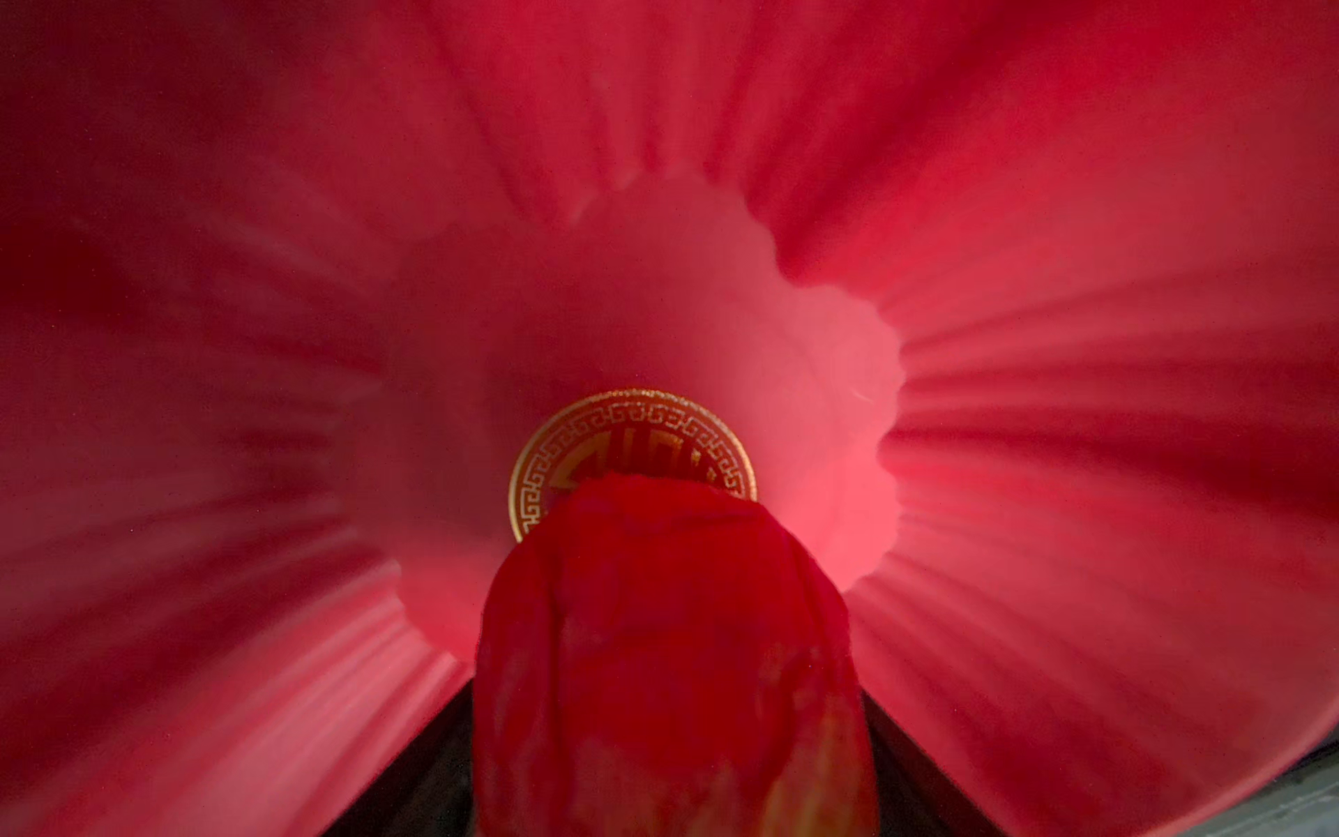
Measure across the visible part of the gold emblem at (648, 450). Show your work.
Actual span ≈ 5.2 cm
Opposite edges: (512, 474), (735, 436)
Span in the image = √((735 − 512)² + (474 − 436)²) = 226 px
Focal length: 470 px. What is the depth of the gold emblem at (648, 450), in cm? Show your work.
Depth = focal length × actual span ÷ span in the image = 470 × 5.2 ÷ 226 = 10.8 cm
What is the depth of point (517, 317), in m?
0.094
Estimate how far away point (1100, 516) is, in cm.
9.3
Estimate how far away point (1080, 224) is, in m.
0.071
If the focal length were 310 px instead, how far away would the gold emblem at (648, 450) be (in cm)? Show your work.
Depth = focal length × actual span ÷ span in the image = 310 × 5.2 ÷ 226 = 7.1 cm
